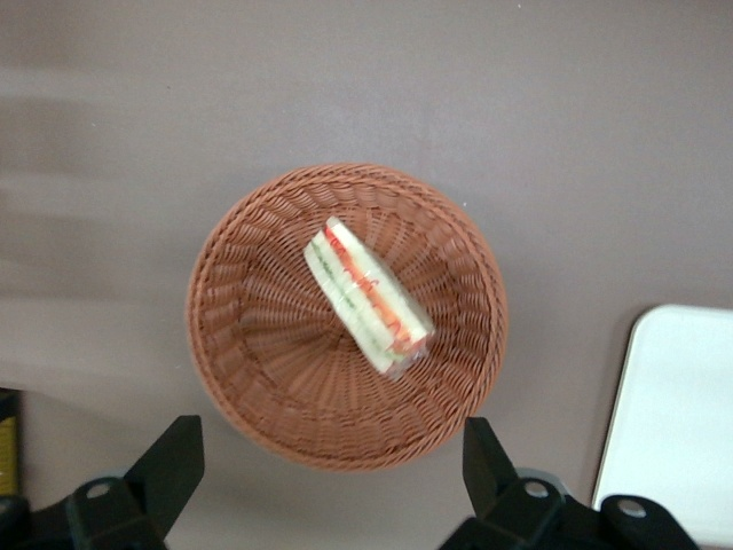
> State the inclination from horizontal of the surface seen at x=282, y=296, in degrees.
7
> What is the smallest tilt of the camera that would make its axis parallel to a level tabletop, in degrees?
79
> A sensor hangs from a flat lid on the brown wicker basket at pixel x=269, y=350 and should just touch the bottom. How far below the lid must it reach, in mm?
44
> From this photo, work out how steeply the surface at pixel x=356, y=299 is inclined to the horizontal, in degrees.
43
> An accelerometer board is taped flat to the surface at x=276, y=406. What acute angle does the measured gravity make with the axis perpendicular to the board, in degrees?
50
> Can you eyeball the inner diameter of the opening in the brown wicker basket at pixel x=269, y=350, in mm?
274
